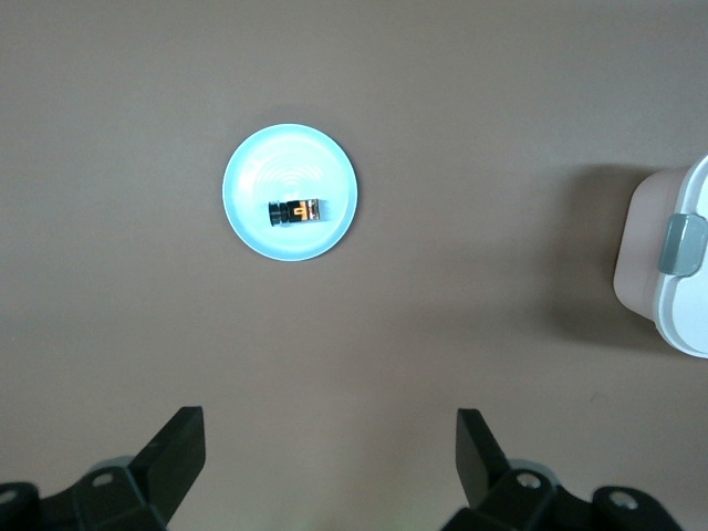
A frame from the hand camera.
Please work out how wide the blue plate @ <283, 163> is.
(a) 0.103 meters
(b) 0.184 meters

b

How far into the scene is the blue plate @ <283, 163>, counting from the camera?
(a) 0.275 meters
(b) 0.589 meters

b

